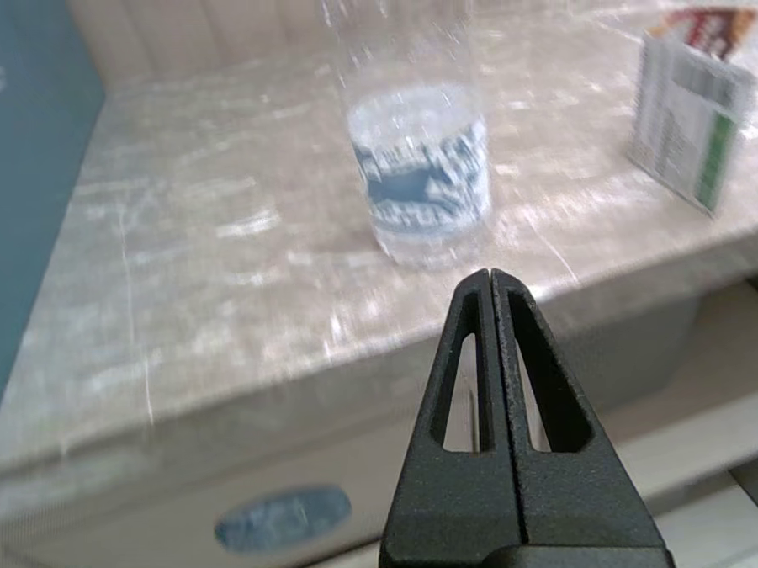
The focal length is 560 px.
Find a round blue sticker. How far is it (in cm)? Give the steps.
Pixel: (281, 518)
Edge pixels: (218, 541), (349, 498)
Size in pixels = √((349 - 218)² + (541 - 498)²) = 138 px
Actual size ≈ 9.8 cm
Distance = focal length · actual size / size in pixels = 560 · 9.8 / 138 = 39.8 cm
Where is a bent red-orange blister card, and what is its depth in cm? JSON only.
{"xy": [691, 125], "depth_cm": 30.3}
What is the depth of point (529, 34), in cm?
58.6
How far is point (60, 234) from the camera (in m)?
0.395
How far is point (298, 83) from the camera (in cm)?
56.5
